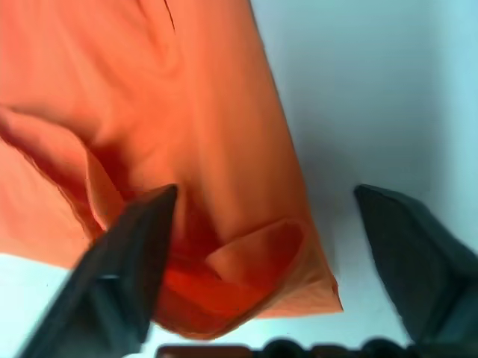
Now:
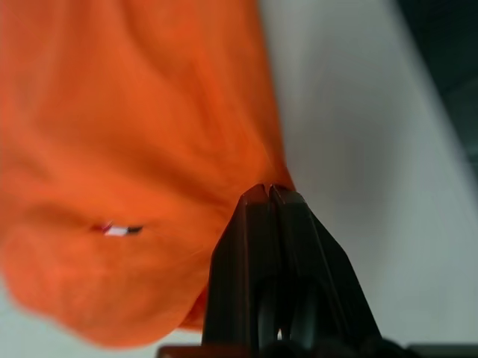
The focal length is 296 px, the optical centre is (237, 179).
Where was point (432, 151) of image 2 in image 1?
out of view
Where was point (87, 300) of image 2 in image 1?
out of view
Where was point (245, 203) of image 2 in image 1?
on the gripper
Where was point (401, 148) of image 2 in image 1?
out of view
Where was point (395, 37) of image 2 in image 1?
out of view
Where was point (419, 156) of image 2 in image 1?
out of view
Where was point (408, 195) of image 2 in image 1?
out of view
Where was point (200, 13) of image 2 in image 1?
out of view
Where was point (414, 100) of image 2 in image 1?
out of view
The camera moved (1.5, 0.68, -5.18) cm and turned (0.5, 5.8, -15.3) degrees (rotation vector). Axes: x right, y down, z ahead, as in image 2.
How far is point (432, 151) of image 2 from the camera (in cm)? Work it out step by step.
Same point in image 1: out of view, so can't triangulate
Estimated depth ≈ 11.6 cm
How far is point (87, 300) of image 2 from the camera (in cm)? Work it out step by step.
Same point in image 1: out of view, so can't triangulate
Estimated depth ≈ 17.7 cm
